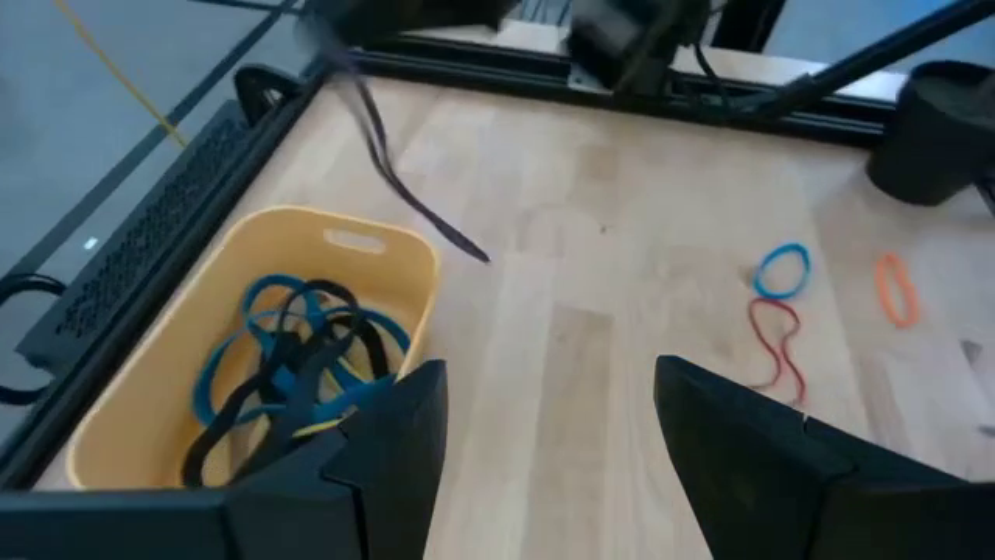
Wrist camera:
[request] Determine if the end effector, advanced 20 centimeters along its pointing direction, would still be short of the yellow bin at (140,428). True or false?
[reply] False
[request] For the gripper to line up with the yellow bin, what vertical move in the end effector's frame is needed? [centimetres]
[reply] Down: 11.6 centimeters
[request] The yellow bin, left of the hand or right of it?
[reply] Left
